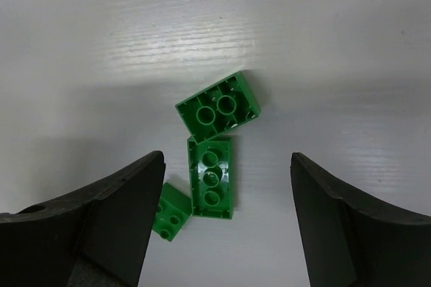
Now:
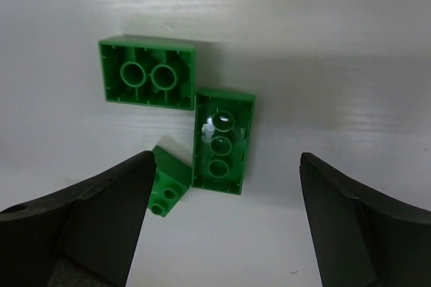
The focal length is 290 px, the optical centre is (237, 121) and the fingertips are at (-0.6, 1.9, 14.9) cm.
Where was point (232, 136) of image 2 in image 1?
[219, 170]
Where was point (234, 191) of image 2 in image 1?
[226, 217]
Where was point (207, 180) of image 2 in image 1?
[204, 210]
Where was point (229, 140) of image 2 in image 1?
[216, 174]
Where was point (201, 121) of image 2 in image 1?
[193, 161]
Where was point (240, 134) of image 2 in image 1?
[224, 169]
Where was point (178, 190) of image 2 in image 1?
[181, 217]
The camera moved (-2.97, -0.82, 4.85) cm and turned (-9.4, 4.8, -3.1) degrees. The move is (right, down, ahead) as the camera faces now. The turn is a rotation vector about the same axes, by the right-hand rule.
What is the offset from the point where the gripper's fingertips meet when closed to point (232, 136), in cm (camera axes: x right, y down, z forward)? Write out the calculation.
Same point in image 1: (219, 170)
Lens distortion: small
Corrected for the turn = (219, 170) rotated by (9.4, -4.8, 3.1) degrees = (193, 120)
Disparity in x = 193 - 232 = -39 px
Pixels from centre = 193 - 237 = -44 px
Depth = (focal length * move right - pixels from centre * move ahead) / disparity = (290 * (-2.97) - (-44) * 4.85) / (-39) = (-861.3 - (-213.4)) / (-39) = -647.9 / (-39) = 16.6 cm
Right of the camera = (x - centre x) * depth / focal length = (232 - 237) * 16.6 / 290 = -0.3 cm
Down from the camera = (y - centre y) * depth / focal length = (136 - 121) * 16.6 / 290 = 0.9 cm
From the fingertips = (right, down, depth) - fingertips = (-0.3, 0.9, 16.6) - (-0.6, 1.9, 14.9) = (0.3, -1.0, 1.7) cm
Between the fingers? no
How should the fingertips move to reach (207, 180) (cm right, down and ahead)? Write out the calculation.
Same point in image 1: (204, 210)
Lens distortion: small
Corrected for the turn = (204, 210) rotated by (9.4, -4.8, 3.1) degrees = (177, 158)
Disparity in x = 177 - 207 = -30 px
Pixels from centre = 177 - 237 = -60 px
Depth = (focal length * move right - pixels from centre * move ahead) / disparity = (290 * (-2.97) - (-60) * 4.85) / (-30) = (-861.3 - (-291)) / (-30) = -570.3 / (-30) = 19.0 cm
Right of the camera = (x - centre x) * depth / focal length = (207 - 237) * 19.0 / 290 = -2.0 cm
Down from the camera = (y - centre y) * depth / focal length = (180 - 121) * 19.0 / 290 = 3.9 cm
From the fingertips = (right, down, depth) - fingertips = (-2.0, 3.9, 19.0) - (-0.6, 1.9, 14.9) = (-1.4, 2.0, 4.1) cm
Between the fingers? no
